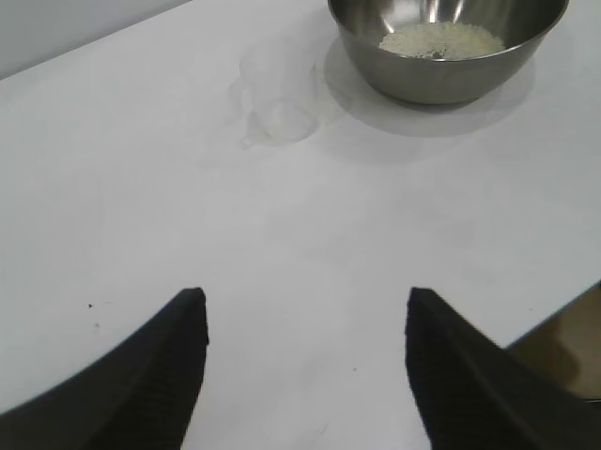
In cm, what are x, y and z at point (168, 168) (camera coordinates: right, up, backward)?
(-13.2, 4.2, -46.4)

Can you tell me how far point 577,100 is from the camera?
1.523 feet

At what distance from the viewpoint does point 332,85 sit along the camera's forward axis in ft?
1.672

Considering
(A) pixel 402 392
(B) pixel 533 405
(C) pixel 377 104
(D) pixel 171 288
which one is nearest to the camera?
(B) pixel 533 405

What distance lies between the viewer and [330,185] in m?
0.434

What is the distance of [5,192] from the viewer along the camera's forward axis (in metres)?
0.467

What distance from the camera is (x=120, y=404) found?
72 millimetres

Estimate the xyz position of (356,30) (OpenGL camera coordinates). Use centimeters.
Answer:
(5.2, 19.0, -50.7)

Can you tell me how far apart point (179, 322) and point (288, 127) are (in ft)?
1.288

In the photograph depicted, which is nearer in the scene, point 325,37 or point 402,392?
point 402,392

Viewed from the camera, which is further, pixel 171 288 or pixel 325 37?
pixel 325 37

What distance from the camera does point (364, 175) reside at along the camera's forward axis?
437 mm

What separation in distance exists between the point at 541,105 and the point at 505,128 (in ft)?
0.155

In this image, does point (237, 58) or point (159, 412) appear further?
point (237, 58)

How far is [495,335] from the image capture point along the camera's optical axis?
34.3 centimetres

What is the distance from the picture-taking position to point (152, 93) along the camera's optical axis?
0.529 meters

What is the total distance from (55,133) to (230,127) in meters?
0.185

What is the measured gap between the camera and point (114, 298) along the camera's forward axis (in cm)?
38.9

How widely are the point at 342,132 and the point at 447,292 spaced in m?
0.187

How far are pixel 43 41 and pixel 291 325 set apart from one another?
0.487m

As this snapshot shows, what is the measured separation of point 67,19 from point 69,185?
25.5 cm

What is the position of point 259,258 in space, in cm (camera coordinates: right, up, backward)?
(-3.8, -3.8, -39.7)

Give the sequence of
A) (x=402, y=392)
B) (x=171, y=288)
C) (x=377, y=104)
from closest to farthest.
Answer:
(x=402, y=392)
(x=171, y=288)
(x=377, y=104)
